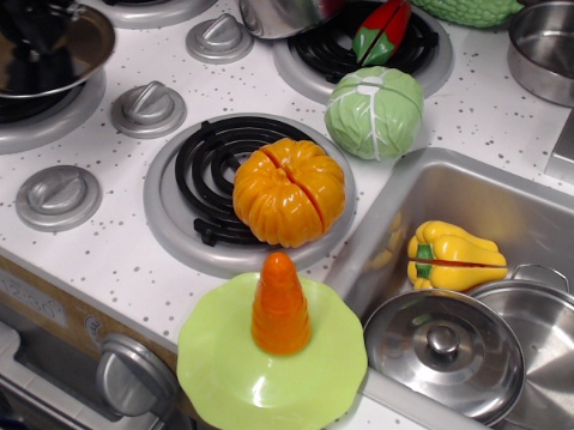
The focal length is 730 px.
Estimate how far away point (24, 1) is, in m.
0.409
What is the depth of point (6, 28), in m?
0.455
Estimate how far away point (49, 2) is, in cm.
41.0
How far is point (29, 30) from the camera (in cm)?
43.2
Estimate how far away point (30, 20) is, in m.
0.421
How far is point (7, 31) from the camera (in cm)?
45.7
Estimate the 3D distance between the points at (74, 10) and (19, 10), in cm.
3.2
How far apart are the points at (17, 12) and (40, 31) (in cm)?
1.8
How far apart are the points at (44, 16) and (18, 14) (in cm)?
1.5
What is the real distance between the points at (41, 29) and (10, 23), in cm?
3.9
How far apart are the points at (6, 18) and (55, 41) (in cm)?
3.3
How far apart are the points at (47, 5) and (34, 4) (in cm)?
0.9
